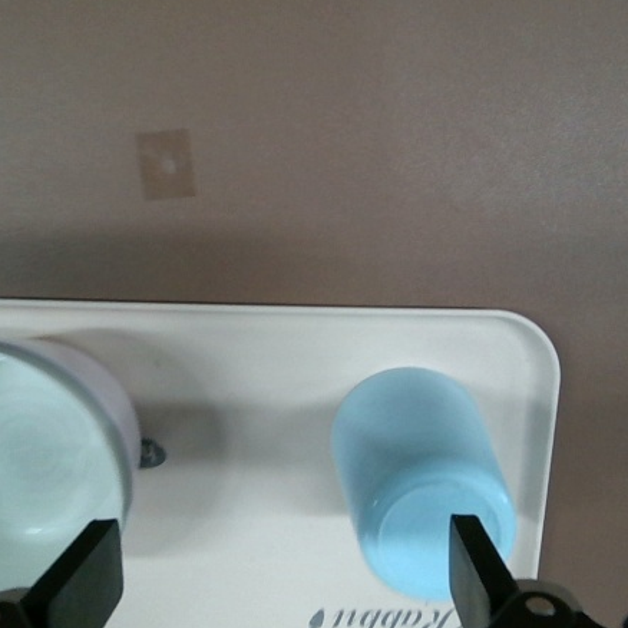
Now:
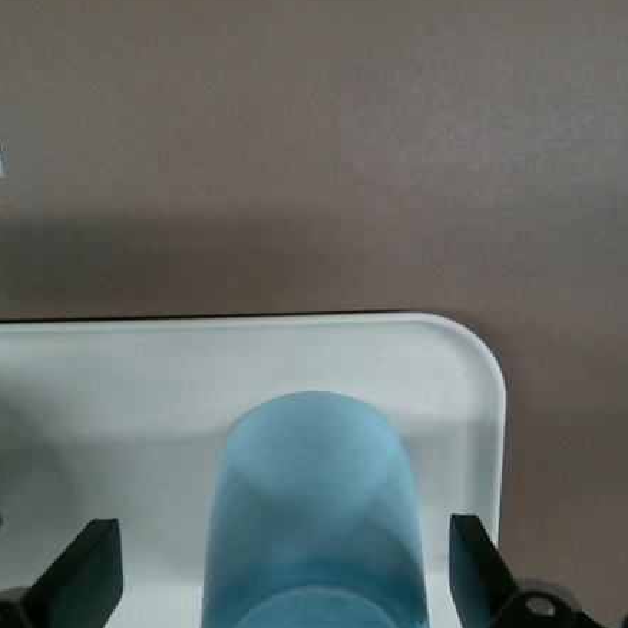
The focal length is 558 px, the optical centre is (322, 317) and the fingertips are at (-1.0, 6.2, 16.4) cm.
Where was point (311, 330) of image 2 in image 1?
[414, 320]
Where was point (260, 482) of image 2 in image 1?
[380, 427]
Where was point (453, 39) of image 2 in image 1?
[533, 109]
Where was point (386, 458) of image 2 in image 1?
[472, 416]
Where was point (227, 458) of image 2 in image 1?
[348, 412]
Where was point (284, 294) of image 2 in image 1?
[394, 292]
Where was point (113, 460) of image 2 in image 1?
[257, 413]
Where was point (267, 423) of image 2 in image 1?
[380, 388]
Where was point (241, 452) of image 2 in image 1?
[360, 408]
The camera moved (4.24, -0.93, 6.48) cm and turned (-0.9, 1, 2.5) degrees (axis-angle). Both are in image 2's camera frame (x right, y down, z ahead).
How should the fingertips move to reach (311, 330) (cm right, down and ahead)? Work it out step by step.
Match in image 1: (414, 320)
Lens distortion: small
Without the rotation = (414, 320) rotated by (0.9, -1, -2.5) degrees = (404, 307)
Disparity in x = 404 - 311 = 93 px
Pixels from centre = 404 - 322 = 82 px
Depth = (focal length × move right - pixels from centre × move ahead) / disparity = (558 × 4.24 - 82 × 6.48) / 93 = (2365.92 - 531.36) / 93 = 1834.56 / 93 = 19.7 cm
Right of the camera = (x - centre x) × depth / focal length = (311 - 322) × 19.7 / 558 = -0.4 cm
Down from the camera = (y - centre y) × depth / focal length = (330 - 317) × 19.7 / 558 = 0.5 cm
Offset = (right, down, depth) - fingertips = (-0.4, 0.5, 19.7) - (-1.0, 6.2, 16.4) = (0.6, -5.7, 3.3) cm
If I closed now, would that point be between the fingertips? no
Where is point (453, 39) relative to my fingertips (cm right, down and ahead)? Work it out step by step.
Match in image 1: (533, 109)
Lens distortion: small
Without the rotation = (533, 109) rotated by (0.9, -1, -2.5) degrees = (514, 91)
Disparity in x = 514 - 453 = 61 px
Pixels from centre = 514 - 322 = 192 px
Depth = (focal length × move right - pixels from centre × move ahead) / disparity = (558 × 4.24 - 192 × 6.48) / 61 = (2365.92 - 1244.16) / 61 = 1121.76 / 61 = 18.4 cm
Right of the camera = (x - centre x) × depth / focal length = (453 - 322) × 18.4 / 558 = 4.3 cm
Down from the camera = (y - centre y) × depth / focal length = (39 - 317) × 18.4 / 558 = -9.2 cm
Offset = (right, down, depth) - fingertips = (4.3, -9.2, 18.4) - (-1.0, 6.2, 16.4) = (5.3, -15.4, 2.0) cm
If I closed now, would that point be between the fingertips? no
